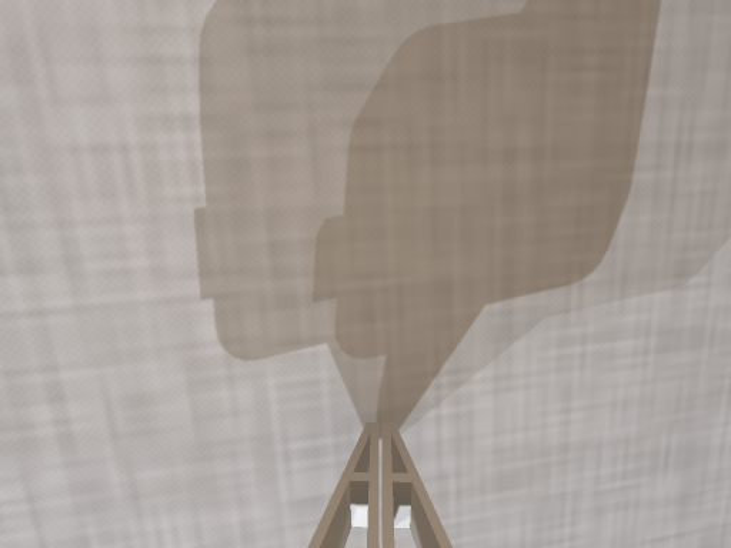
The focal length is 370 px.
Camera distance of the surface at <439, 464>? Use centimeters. 12.3
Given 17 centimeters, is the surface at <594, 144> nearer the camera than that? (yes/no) yes
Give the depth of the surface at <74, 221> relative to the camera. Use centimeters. 9.3
